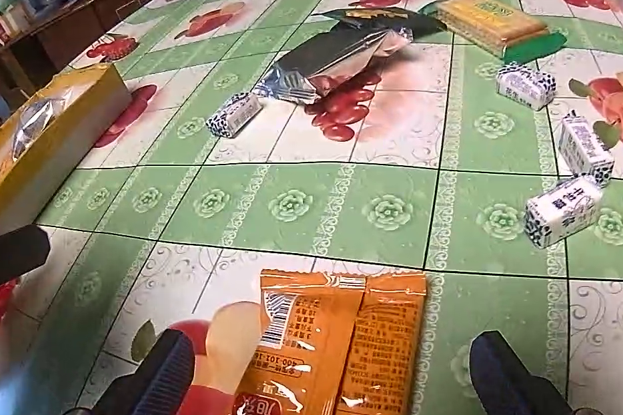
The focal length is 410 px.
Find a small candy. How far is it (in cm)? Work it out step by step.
Position in the image: (239, 109)
Edges: (213, 134), (255, 95)
Apparent span = √((255 - 213)² + (134 - 95)²) = 57 px
Actual span ≈ 3.7 cm
Depth = focal length · actual span / apparent span = 410 · 3.7 / 57 = 26.6 cm
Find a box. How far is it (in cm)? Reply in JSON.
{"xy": [561, 212], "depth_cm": 14.0}
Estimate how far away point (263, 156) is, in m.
0.23
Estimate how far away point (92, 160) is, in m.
0.29
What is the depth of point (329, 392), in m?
0.13
